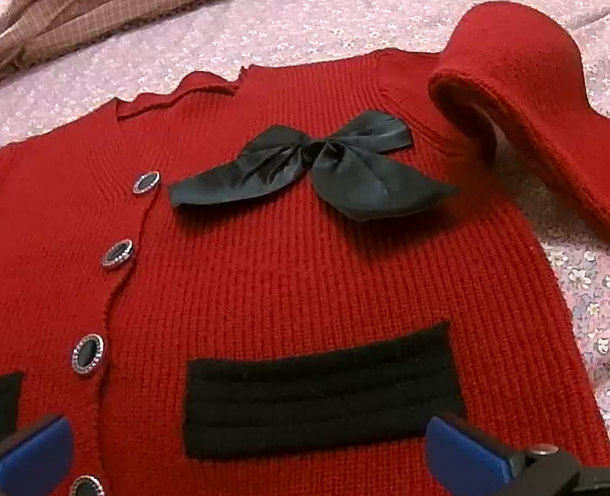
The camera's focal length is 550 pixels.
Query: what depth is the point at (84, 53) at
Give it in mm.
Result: 691 mm
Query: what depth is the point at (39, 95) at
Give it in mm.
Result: 613 mm
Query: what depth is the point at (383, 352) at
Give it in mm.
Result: 226 mm
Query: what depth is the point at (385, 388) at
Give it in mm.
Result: 218 mm
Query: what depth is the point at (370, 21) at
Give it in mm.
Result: 560 mm
